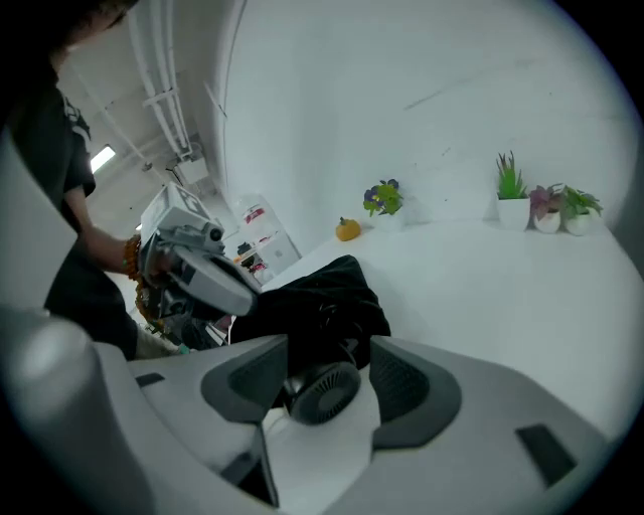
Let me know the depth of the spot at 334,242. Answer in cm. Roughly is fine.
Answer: 63cm
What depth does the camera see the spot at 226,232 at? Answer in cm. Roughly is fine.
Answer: 439cm
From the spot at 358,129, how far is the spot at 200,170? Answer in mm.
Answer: 3629mm
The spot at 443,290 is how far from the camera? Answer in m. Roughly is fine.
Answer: 0.19m
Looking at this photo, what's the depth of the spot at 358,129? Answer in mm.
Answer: 369mm
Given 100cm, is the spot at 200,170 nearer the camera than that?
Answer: nope
